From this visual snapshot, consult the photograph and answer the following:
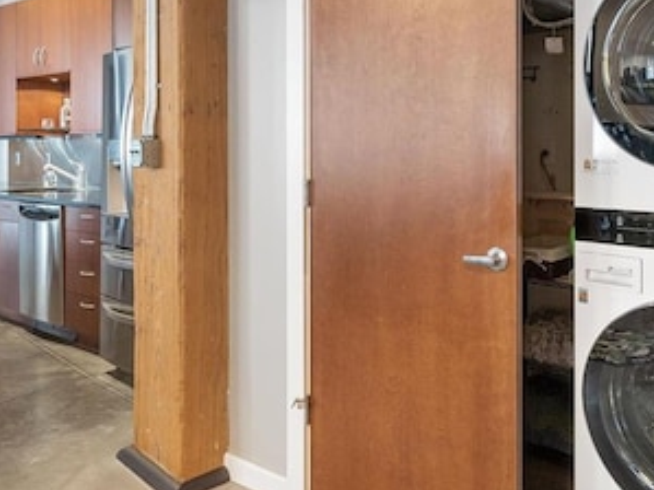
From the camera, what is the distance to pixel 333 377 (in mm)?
2196

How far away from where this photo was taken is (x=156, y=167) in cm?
250

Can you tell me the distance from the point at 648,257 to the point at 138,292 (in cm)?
193

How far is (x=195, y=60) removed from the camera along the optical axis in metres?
2.38

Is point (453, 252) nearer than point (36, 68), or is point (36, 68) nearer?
point (453, 252)

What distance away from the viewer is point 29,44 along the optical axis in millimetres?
5303

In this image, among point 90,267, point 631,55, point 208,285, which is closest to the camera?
point 631,55

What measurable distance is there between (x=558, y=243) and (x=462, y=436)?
793 mm

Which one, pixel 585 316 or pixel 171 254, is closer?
pixel 585 316

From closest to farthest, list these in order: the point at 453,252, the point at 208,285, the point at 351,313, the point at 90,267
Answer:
the point at 453,252 → the point at 351,313 → the point at 208,285 → the point at 90,267

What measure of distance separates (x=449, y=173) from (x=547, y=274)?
59 centimetres

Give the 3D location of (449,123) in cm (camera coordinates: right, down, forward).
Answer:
(35, -35, 176)

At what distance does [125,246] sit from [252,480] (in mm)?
1642

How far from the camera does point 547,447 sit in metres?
2.58

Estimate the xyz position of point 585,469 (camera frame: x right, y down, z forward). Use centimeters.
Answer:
(72, 63, 169)

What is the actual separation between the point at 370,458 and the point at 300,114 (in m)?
1.15

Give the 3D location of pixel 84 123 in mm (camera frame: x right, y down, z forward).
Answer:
(-1560, -834, 4644)

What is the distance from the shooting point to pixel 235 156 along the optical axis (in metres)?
2.48

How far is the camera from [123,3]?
11.8 ft

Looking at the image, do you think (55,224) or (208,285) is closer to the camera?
(208,285)

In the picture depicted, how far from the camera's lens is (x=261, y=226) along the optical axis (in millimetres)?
2404

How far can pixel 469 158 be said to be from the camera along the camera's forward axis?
5.62 feet

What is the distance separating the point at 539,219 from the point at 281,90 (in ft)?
3.96
